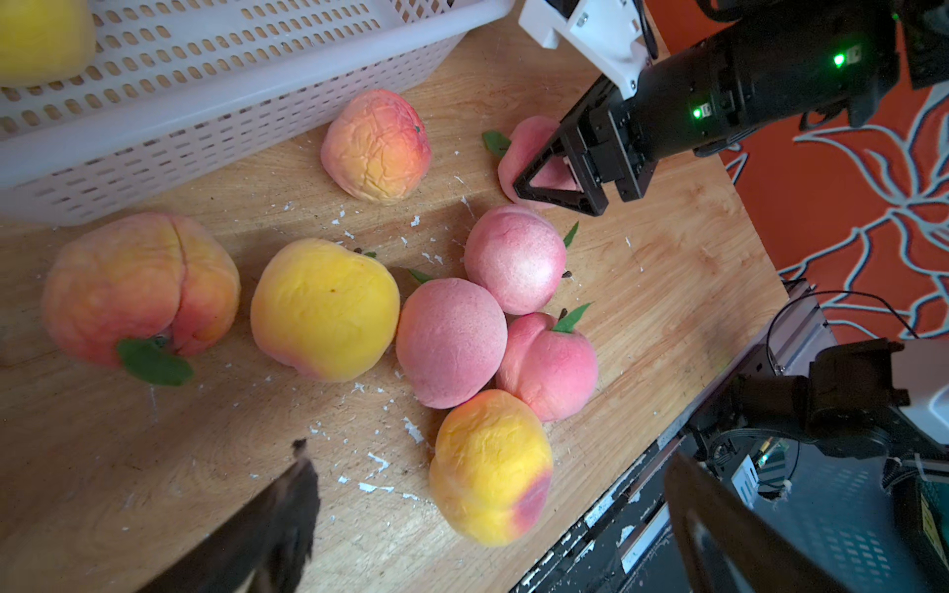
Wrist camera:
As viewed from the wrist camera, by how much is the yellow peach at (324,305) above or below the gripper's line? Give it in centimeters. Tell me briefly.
About 0.4 centimeters up.
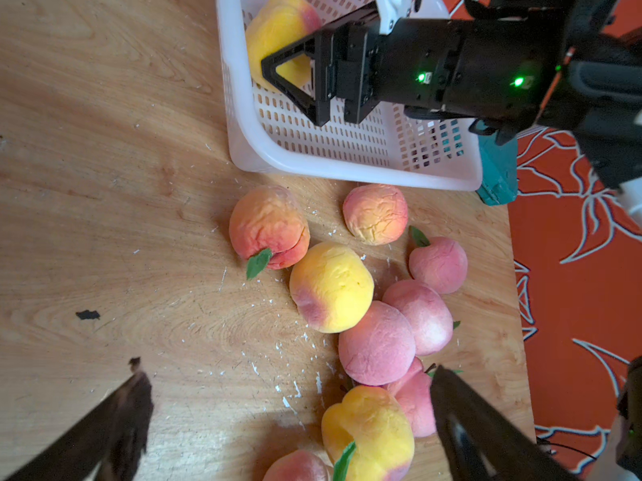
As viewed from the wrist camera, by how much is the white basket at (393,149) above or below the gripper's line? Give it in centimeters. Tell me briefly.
About 0.7 centimeters up.
